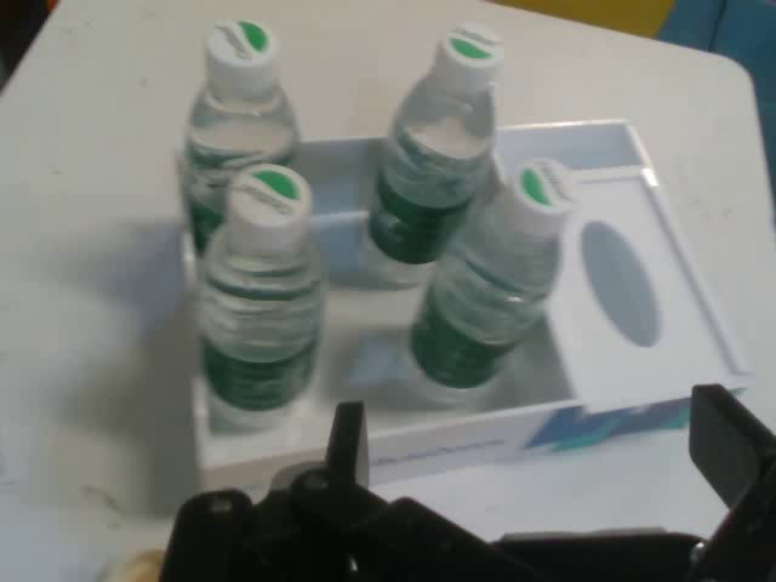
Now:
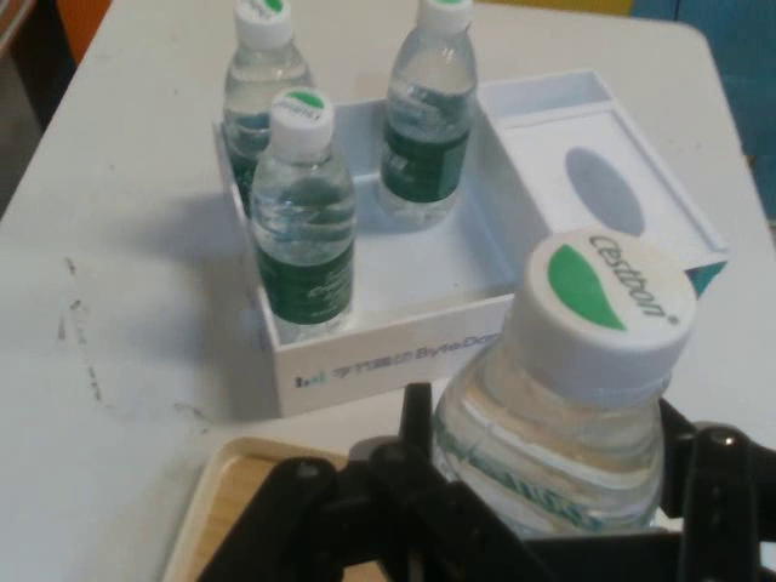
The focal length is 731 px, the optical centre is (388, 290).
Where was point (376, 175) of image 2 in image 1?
[362, 216]
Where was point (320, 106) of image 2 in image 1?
[294, 196]
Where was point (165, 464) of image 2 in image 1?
[68, 567]
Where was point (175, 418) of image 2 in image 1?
[87, 507]
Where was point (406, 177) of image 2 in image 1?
[395, 237]
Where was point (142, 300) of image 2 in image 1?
[67, 347]
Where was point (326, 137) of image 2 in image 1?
[297, 234]
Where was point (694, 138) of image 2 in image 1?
[723, 204]
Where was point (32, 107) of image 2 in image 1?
out of view
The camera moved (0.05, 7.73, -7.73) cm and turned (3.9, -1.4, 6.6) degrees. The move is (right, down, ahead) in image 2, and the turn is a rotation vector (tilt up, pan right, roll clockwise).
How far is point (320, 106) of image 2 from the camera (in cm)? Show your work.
Match in image 1: (294, 196)
Lens distortion: small
With the camera's turn undone = (294, 196) rotated by (-3.9, 1.4, -6.6) degrees = (305, 257)
Disparity in y = 257 - 106 = 151 px
Pixels from centre = 257 - 290 = -33 px
Depth = (focal length · move down - pixels from centre · move ahead) / disparity = (731 · 7.73 - (-33) · (-7.73)) / 151 = (5650.63 - 255.09) / 151 = 5395.54 / 151 = 35.7 cm
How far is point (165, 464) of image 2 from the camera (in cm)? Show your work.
Match in image 1: (68, 567)
Lens distortion: small
With the camera's turn undone = (68, 567) rotated by (-3.9, 1.4, -6.6) degrees = (117, 657)
Disparity in y = 657 - 464 = 193 px
Pixels from centre = 657 - 290 = 367 px
Depth = (focal length · move down - pixels from centre · move ahead) / disparity = (731 · 7.73 - 367 · (-7.73)) / 193 = (5650.63 - (-2836.91)) / 193 = 8487.54 / 193 = 44.0 cm
